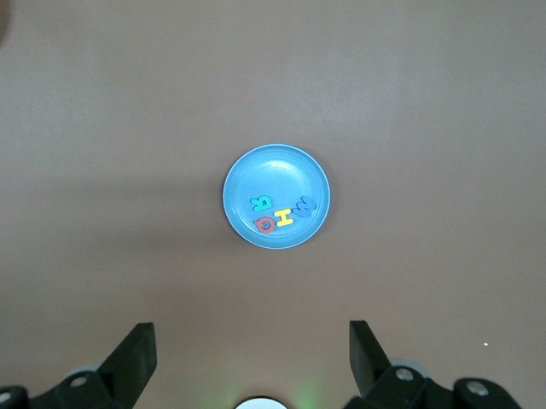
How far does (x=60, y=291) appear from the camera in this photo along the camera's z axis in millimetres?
679

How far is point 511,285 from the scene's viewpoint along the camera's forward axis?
666 mm

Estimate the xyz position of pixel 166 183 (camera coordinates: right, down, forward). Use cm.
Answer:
(-20.6, -4.3, 63.1)

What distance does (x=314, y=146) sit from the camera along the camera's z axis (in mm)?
615

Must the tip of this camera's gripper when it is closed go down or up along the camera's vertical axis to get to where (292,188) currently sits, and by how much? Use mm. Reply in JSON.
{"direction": "up", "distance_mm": 92}

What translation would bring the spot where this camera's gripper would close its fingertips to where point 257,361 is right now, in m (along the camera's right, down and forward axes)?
(-0.027, 0.276, 0.542)

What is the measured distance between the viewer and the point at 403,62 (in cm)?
58.5

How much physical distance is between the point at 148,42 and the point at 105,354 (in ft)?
2.110

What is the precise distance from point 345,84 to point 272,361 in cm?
58.0

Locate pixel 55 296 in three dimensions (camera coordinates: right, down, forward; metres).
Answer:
(-0.456, 0.190, 0.681)

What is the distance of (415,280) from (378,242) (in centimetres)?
11.5

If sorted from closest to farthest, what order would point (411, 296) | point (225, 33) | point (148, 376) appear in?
1. point (148, 376)
2. point (225, 33)
3. point (411, 296)

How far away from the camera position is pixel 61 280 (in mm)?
674

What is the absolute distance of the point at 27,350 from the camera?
70.7cm

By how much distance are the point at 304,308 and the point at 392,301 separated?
0.181m

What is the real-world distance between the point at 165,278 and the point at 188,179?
210mm

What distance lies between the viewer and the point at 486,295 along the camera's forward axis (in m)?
0.671

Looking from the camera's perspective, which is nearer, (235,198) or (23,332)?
(235,198)

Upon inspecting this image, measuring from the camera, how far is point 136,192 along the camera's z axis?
2.083 ft

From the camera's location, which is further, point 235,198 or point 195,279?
point 195,279

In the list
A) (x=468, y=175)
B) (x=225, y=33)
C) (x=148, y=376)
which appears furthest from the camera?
(x=468, y=175)

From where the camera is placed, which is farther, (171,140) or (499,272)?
(499,272)

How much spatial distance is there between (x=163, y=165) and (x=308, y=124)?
0.283 meters

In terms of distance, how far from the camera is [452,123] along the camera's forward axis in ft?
1.982

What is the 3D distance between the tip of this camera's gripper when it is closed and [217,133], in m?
0.497

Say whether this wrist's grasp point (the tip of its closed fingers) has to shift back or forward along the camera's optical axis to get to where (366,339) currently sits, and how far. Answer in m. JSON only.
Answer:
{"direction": "back", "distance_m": 0.036}

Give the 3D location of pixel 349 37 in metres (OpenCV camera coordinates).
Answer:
(0.131, -0.297, 0.577)
